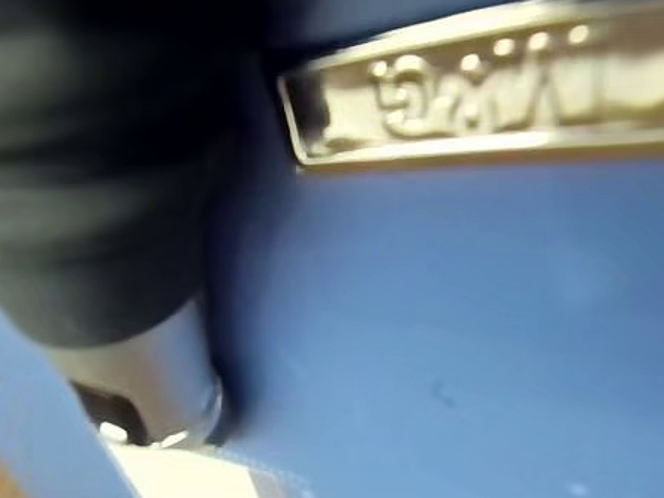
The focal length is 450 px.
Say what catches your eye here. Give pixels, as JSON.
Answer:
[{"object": "blue folder", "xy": [515, 346]}]

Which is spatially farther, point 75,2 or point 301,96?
point 301,96

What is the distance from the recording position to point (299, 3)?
0.065 metres

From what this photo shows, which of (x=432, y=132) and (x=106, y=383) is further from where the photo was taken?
(x=106, y=383)

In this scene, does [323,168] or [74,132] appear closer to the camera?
[74,132]

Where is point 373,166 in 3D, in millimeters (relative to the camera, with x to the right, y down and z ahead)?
(7, -14, 76)

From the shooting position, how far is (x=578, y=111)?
0.061 metres

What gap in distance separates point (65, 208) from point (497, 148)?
0.213 ft

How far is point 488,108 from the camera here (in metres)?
0.064

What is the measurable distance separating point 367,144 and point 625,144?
3.5 centimetres

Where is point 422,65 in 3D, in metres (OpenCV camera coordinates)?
(0.012, -0.025, 0.064)

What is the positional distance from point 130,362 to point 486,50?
0.085 metres

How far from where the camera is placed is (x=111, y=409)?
9.9 cm

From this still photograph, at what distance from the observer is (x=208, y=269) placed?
0.105 m

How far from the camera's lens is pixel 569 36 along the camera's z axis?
5.6 centimetres

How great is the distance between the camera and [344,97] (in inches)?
2.74

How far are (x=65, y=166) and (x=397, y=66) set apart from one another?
0.160 feet

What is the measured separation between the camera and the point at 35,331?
8.4cm
